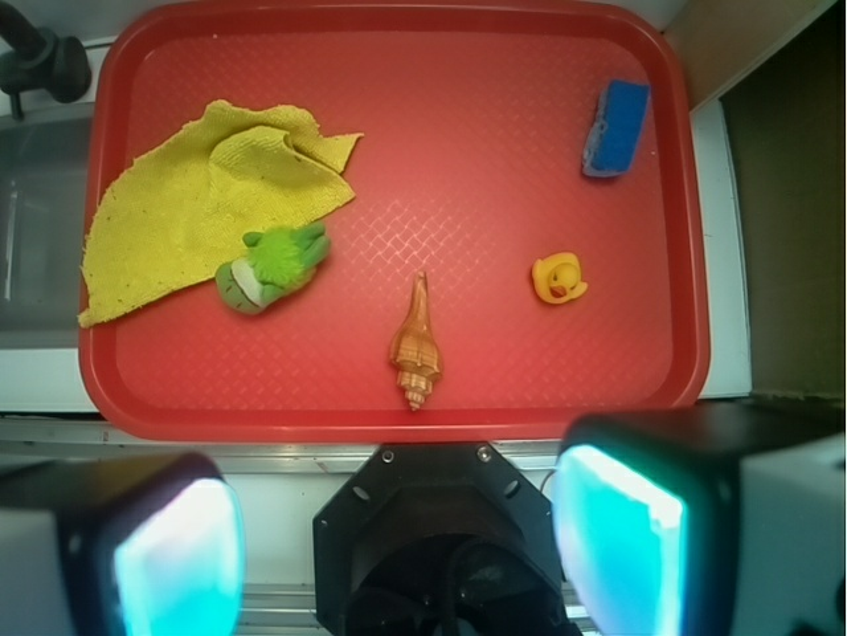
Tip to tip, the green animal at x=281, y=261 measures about 7 cm.
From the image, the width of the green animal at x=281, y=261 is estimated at 4 cm.
